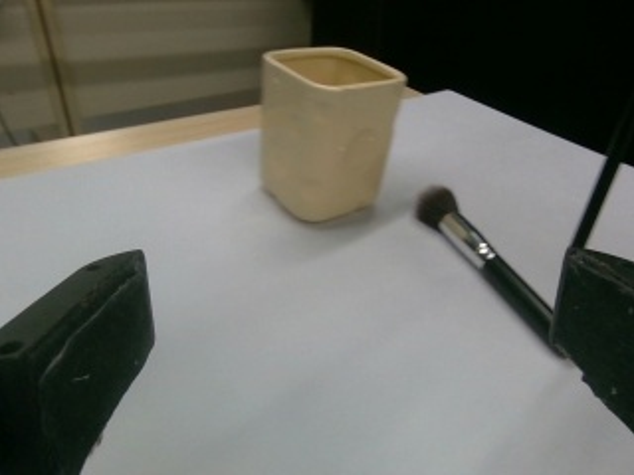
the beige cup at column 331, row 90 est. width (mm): 94
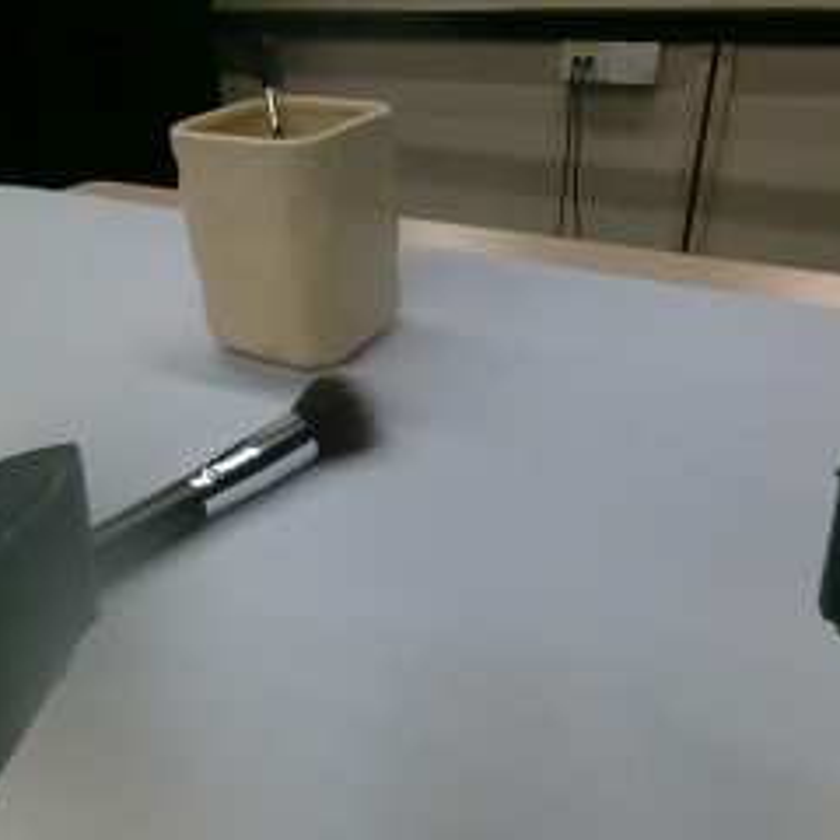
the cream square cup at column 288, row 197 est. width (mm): 96
